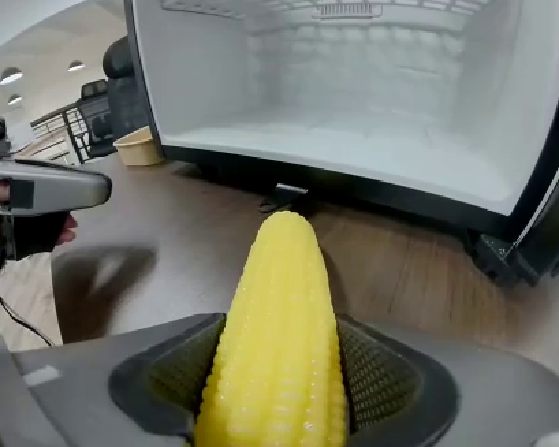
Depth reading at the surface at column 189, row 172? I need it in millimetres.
281 mm
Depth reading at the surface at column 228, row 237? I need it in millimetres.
177 mm
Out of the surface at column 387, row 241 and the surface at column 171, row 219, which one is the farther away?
The surface at column 171, row 219
